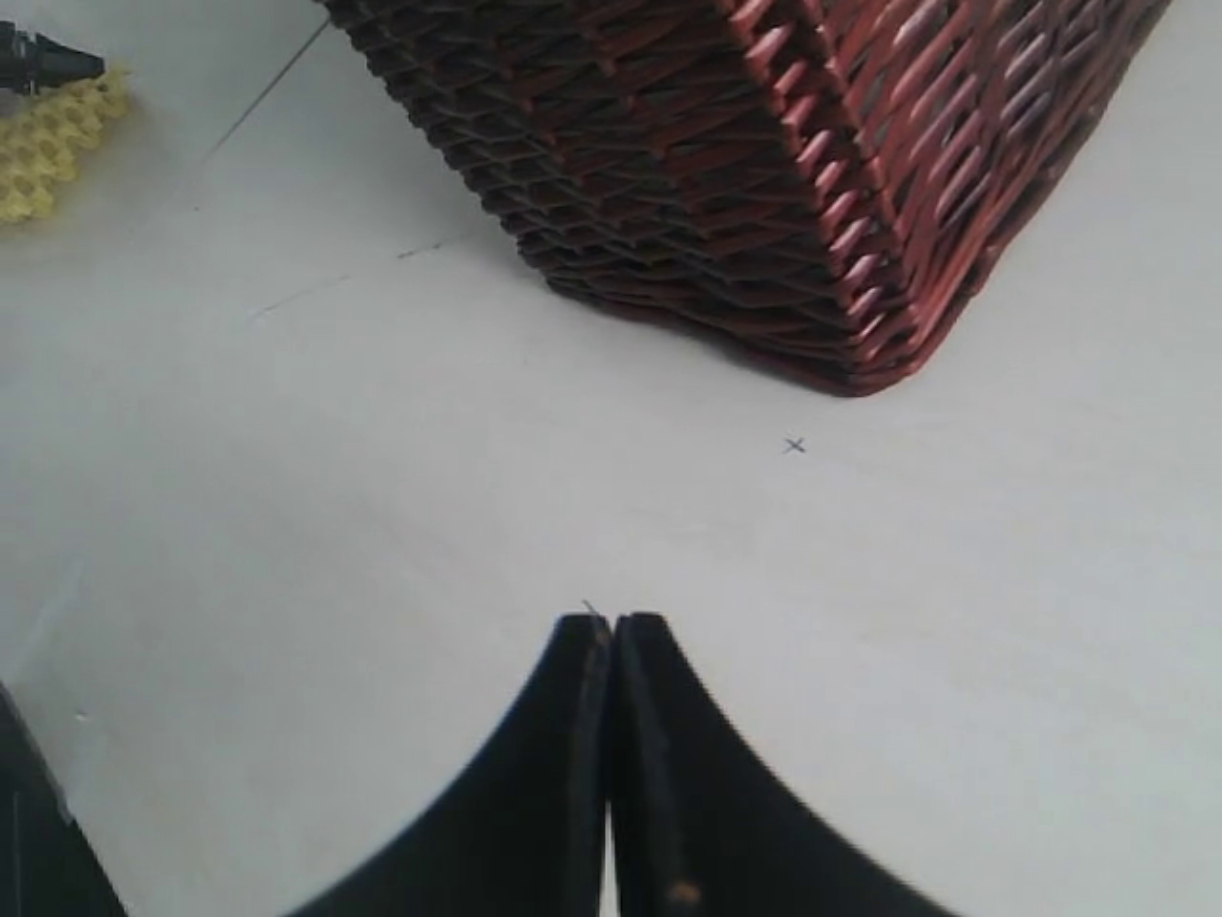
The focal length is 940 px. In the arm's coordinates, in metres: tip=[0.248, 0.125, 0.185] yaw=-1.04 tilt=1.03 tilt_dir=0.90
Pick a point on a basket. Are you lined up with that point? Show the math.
Basket: pixel (795, 180)
Spot straight below the gripper: (969, 879)
Error right in the picture: about 0.009 m (as if seen from straight overhead; perspective puts the point's pixel left of the landing spot)
Error up in the picture: about 0.173 m
Picture right, in the arm's axes = (cos(yaw), sin(yaw)) = (cos(-1.04), sin(-1.04)) = (0.506, -0.862)
Picture up, in the arm's axes = (-sin(yaw), cos(yaw)) = (0.862, 0.506)
Move = error right * picture right + error up * picture up = 0.009 * (0.506, -0.862) + 0.173 * (0.862, 0.506) = (0.154, 0.080) m
New position = tip + move = (0.248, 0.125) + (0.154, 0.080) = (0.402, 0.205) m
Distance to move = sqrt(0.154^2 + 0.080^2) = 0.174 m
Lined up (within 0.02 m)? 0.174 >= 0.02, so no
